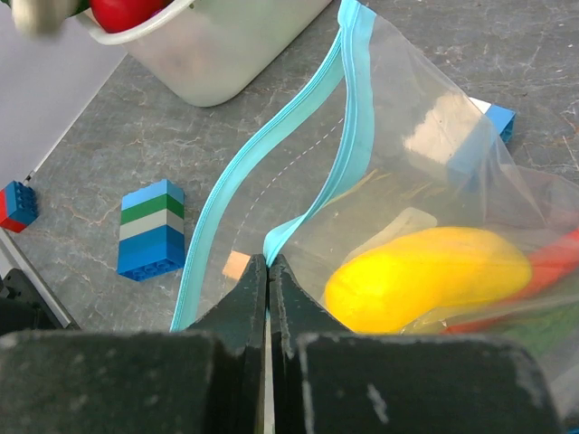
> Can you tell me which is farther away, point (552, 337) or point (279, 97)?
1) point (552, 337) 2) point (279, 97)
2) point (279, 97)
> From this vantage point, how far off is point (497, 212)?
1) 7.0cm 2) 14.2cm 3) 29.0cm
3) 29.0cm
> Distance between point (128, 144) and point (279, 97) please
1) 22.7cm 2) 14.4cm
1) 22.7cm
